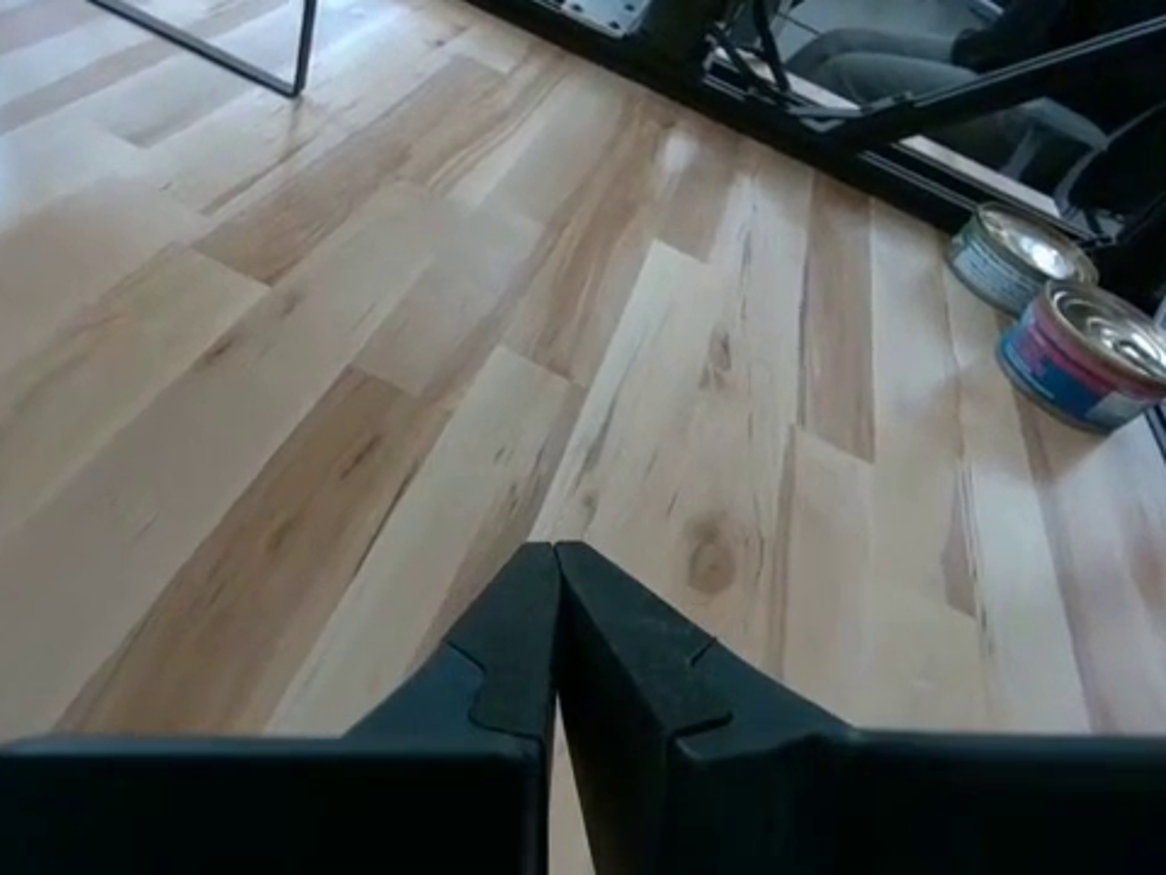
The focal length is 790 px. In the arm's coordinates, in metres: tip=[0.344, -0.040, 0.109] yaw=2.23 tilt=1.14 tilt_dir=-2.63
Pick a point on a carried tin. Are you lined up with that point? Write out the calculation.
Carried tin: pixel (1091, 360)
Going straight down, the gripper lands at: (382, 849)
Offset right in the image ≈ 0.349 m
Offset up in the image ≈ 0.260 m
Image right, in the arm's axes = (cos(yaw), sin(yaw)) = (cos(2.23), sin(2.23)) = (-0.612, 0.790)
Image up, in the arm's axes = (-sin(yaw), cos(yaw)) = (-0.790, -0.612)
Move = offset right · image right + offset up · image up = 0.349 · (-0.612, 0.790) + 0.260 · (-0.790, -0.612) = (-0.419, 0.117) m
Goal = tip + move = (0.344, -0.040) + (-0.419, 0.117) = (-0.075, 0.077) m
Length of the move = √((-0.419)² + 0.117²) = 0.435 m
Lined up (within 0.02 m)? 0.435 ≥ 0.02, so no
